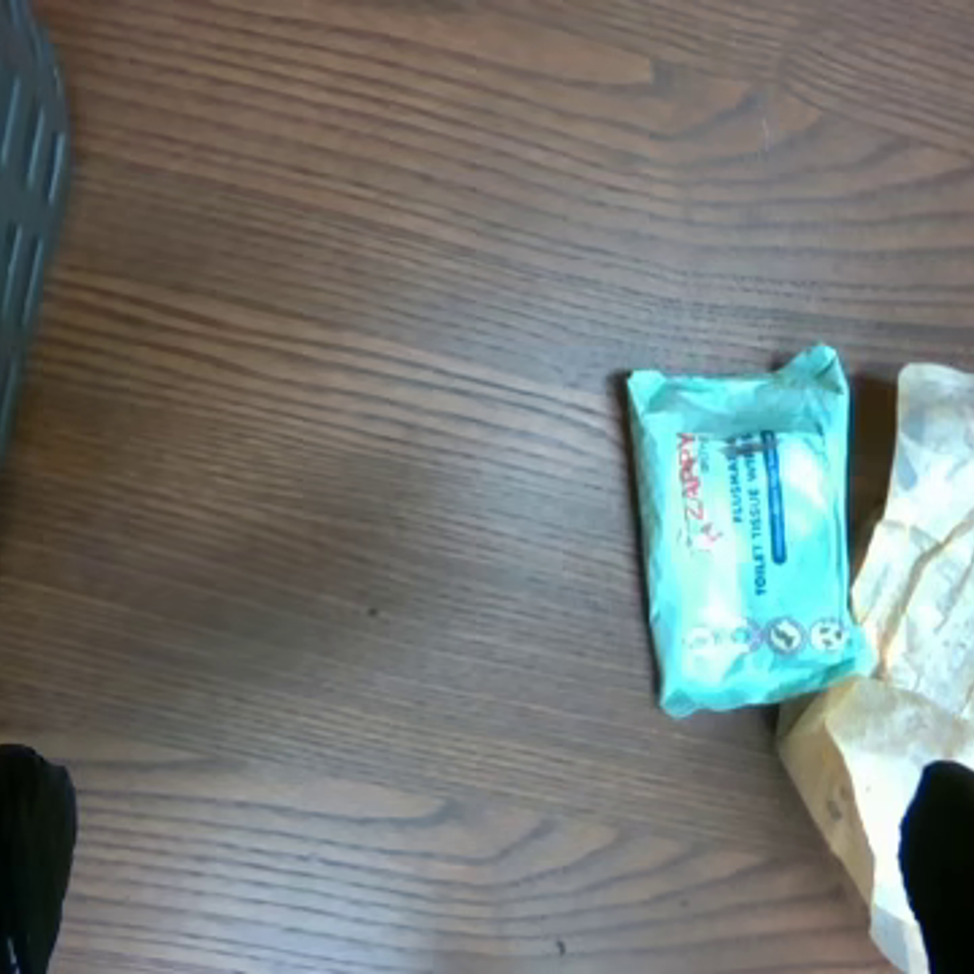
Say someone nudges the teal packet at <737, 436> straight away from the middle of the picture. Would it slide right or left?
Right
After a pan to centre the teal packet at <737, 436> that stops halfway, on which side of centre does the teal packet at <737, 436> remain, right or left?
Right
